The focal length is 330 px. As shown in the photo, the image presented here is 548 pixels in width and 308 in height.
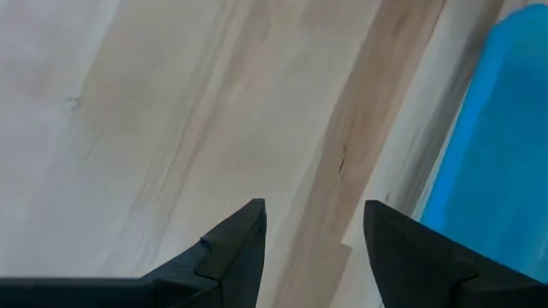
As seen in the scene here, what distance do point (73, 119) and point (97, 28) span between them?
0.051 m

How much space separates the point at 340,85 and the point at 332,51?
2.2 cm

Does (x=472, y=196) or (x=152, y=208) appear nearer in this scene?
(x=152, y=208)

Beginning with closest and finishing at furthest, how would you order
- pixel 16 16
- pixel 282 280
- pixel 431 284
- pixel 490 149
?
pixel 431 284 → pixel 16 16 → pixel 282 280 → pixel 490 149

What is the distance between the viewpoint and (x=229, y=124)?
19.9 centimetres

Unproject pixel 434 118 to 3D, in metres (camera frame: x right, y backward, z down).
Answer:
(0.117, -0.231, -0.026)

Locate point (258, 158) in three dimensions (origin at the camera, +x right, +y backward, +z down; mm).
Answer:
(-9, -205, 3)

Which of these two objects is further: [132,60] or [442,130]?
[442,130]

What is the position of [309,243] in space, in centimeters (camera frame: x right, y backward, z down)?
(2.4, -21.9, 6.1)

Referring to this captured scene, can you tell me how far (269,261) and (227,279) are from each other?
0.530 feet

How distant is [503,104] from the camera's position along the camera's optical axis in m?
0.240

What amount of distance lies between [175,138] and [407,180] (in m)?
0.162

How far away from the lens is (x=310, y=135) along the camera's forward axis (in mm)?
212

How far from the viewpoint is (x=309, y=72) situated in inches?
8.16

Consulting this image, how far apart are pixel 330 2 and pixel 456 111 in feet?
0.400

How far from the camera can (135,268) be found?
0.642ft

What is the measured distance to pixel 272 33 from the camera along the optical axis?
0.200 m

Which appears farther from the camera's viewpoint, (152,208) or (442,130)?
(442,130)

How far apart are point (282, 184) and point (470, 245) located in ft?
0.536

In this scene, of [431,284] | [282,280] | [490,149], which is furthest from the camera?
[490,149]

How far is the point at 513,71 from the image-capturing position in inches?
9.41

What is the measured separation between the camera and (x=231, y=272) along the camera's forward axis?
0.062 metres

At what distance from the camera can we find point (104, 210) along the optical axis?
0.619 feet
